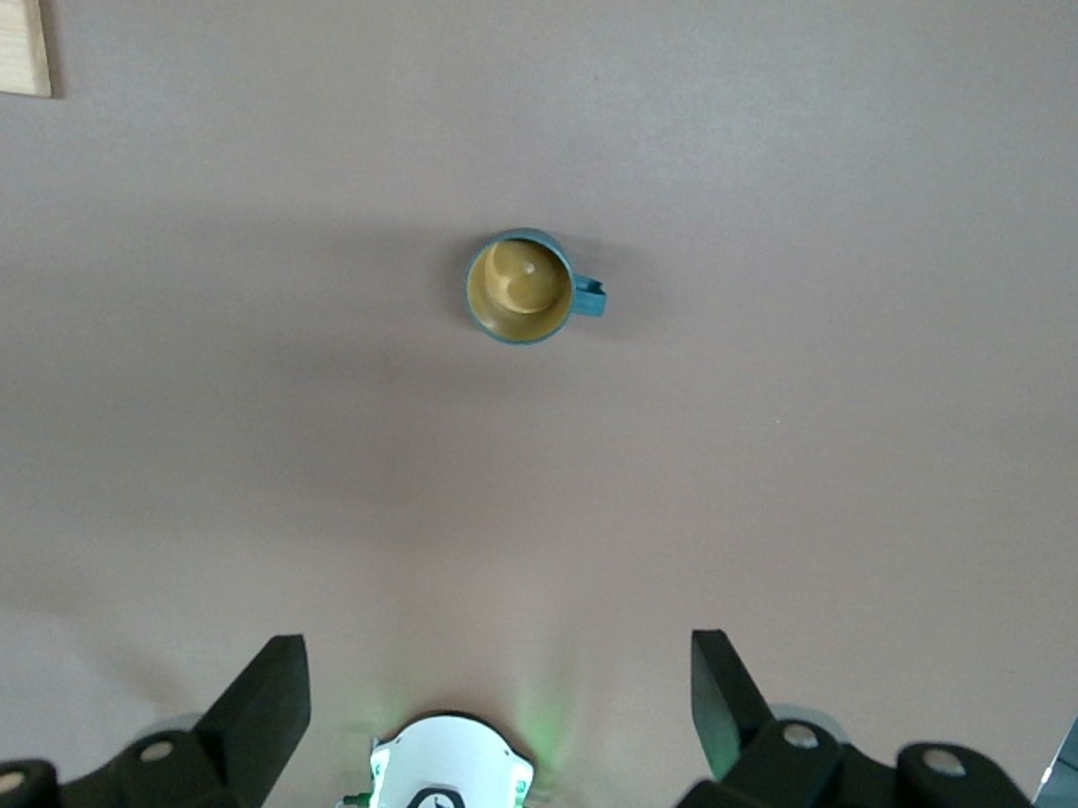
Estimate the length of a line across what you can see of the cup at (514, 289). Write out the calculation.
True span ≈ 9.2 cm
Opposite edges: (470, 309), (569, 266)
Span in the image = √((569 − 470)² + (309 − 266)²) = 108 px
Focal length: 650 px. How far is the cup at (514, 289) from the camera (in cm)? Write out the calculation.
Distance = focal length × true span / span in the image = 650 × 9.2 / 108 = 55.4 cm
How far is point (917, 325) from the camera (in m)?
0.562
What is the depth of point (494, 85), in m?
0.512
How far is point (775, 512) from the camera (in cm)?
63.1
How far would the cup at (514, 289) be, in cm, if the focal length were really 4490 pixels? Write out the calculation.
Distance = focal length × true span / span in the image = 4490 × 9.2 / 108 = 382.5 cm
